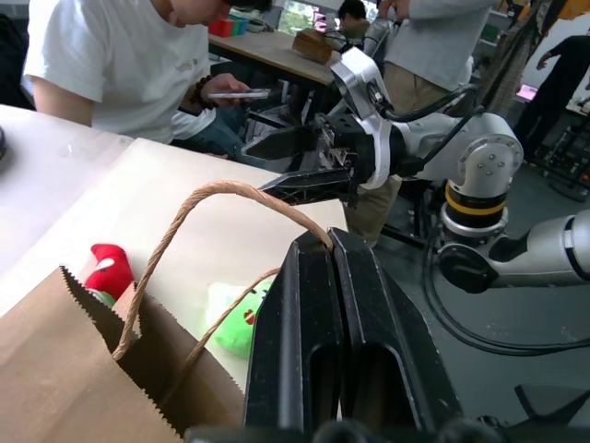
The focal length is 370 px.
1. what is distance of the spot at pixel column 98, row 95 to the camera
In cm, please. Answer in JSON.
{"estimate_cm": 73.0}
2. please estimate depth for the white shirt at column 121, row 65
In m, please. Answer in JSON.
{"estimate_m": 0.756}
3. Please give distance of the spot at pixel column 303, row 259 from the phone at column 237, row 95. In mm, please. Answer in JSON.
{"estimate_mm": 873}
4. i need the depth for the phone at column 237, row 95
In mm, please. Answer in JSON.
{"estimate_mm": 878}
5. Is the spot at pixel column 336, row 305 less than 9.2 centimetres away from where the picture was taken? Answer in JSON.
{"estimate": true}
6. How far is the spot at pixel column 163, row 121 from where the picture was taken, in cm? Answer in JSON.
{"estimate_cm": 90.9}
